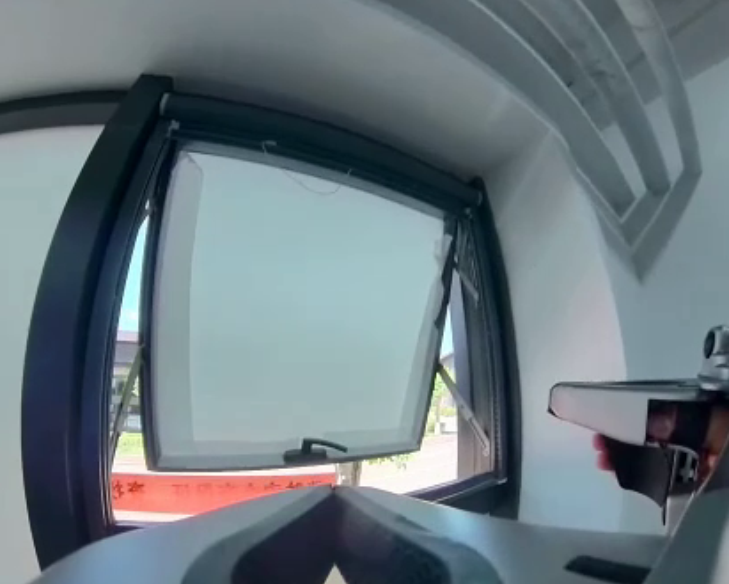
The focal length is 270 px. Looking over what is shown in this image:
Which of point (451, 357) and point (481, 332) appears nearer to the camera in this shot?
point (481, 332)

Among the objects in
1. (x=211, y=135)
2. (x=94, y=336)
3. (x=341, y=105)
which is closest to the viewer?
(x=94, y=336)

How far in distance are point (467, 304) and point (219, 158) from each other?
759 mm

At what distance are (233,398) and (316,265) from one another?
1.279ft

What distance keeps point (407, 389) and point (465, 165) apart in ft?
2.322

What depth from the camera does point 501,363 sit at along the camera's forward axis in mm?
633

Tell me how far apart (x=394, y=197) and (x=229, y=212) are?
1.429 ft

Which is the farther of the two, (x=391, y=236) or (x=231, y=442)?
(x=391, y=236)

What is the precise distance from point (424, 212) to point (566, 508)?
0.859 m

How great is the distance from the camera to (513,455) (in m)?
0.547

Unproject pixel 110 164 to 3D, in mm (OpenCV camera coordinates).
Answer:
(-401, -234, 322)

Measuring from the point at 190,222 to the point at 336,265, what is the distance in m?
0.362

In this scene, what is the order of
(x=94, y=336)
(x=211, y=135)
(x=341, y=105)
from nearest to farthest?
(x=94, y=336)
(x=211, y=135)
(x=341, y=105)

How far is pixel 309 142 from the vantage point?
1.838ft

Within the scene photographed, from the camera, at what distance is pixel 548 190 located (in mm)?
625

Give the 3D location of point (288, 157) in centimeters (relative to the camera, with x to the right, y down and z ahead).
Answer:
(-15.5, -29.2, 54.6)

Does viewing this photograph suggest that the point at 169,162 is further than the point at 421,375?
No

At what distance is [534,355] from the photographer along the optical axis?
0.592 metres

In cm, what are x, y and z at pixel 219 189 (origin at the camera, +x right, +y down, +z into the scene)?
(-32.6, -25.0, 56.6)

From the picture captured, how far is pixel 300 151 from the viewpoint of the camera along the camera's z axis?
0.554 metres

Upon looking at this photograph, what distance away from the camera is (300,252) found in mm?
652

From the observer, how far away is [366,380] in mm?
728

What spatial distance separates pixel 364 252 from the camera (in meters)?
0.733
